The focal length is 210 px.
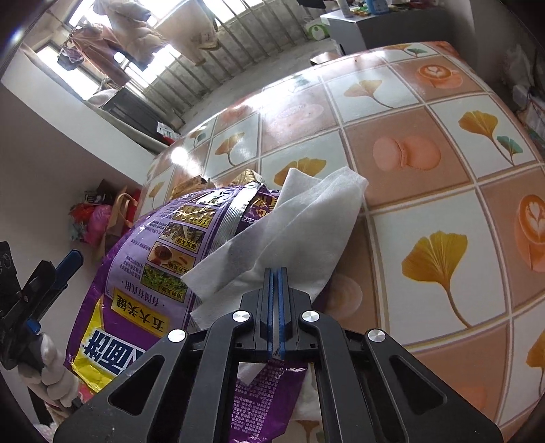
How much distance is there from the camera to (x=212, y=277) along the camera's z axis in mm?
127

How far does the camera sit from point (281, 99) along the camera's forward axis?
265mm

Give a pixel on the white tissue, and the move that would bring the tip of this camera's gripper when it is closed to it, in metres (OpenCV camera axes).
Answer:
[306, 218], offset (0.017, -0.040, 0.008)

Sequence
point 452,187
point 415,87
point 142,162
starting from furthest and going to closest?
point 142,162
point 415,87
point 452,187

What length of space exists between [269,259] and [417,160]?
14.1 centimetres

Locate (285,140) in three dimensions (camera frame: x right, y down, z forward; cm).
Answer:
(0.7, -9.4, 22.4)

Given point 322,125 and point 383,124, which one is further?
point 322,125

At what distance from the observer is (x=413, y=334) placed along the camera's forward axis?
0.328ft

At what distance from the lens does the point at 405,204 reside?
13.5 centimetres

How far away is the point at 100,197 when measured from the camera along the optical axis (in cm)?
90.1

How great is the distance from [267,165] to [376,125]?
123 millimetres

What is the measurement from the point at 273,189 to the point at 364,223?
0.312 feet

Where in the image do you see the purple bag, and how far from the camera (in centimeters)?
[163, 245], 13.6 centimeters

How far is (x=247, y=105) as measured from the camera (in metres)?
0.311

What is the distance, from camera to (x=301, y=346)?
66 millimetres

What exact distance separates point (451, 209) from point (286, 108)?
22.9 cm

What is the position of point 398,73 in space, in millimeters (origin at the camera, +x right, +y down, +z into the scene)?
(150, -190, 179)

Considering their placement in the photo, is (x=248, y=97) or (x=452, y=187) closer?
(x=452, y=187)

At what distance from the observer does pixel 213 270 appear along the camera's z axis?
128mm
